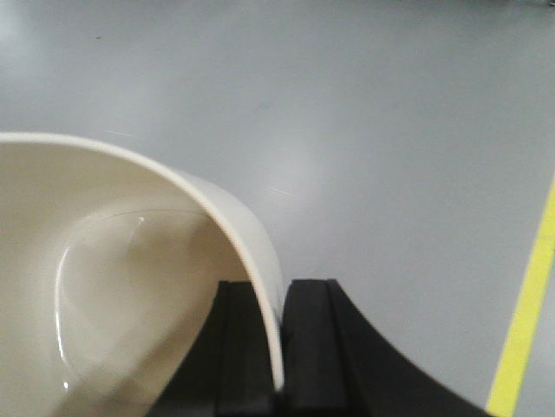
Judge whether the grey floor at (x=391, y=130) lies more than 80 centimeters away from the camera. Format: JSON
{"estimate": true}

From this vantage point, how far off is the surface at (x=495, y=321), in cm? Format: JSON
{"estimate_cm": 121.8}

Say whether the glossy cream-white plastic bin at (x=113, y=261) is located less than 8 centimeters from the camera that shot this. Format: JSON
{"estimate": false}

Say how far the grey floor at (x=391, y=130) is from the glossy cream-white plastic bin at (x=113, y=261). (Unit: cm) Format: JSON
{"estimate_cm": 145.0}

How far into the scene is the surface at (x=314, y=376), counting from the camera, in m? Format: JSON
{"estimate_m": 0.084}

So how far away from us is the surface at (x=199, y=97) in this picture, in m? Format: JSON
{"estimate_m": 1.642}

